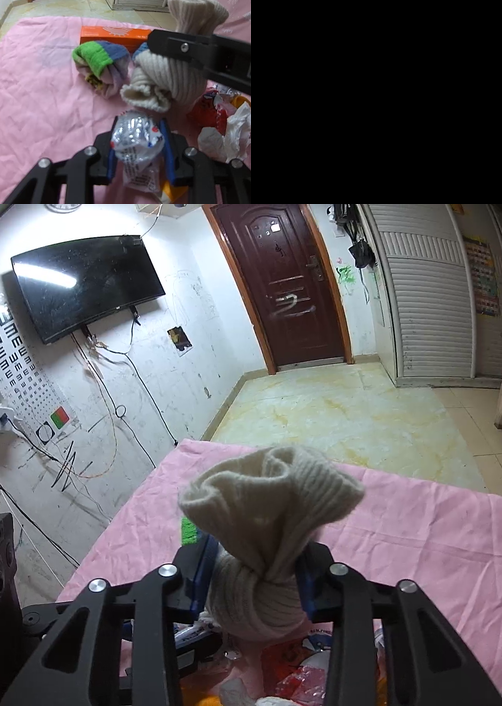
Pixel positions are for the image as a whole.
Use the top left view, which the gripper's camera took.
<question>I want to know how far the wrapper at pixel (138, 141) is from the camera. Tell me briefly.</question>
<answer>It's roughly 9.1 cm from the lens.</answer>
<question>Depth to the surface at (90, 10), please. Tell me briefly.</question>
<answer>Close to 162.9 cm.</answer>
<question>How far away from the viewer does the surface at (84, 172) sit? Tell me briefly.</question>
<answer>Around 6.6 cm.</answer>
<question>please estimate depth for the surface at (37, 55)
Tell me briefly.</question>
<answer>I'd say 15.8 cm.</answer>
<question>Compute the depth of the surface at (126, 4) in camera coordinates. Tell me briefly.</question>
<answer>170.4 cm from the camera.</answer>
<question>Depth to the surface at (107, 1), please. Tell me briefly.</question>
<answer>177.8 cm.</answer>
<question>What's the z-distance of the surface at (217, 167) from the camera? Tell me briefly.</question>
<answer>Around 6.7 cm.</answer>
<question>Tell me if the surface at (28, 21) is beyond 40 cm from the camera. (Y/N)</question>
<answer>N</answer>
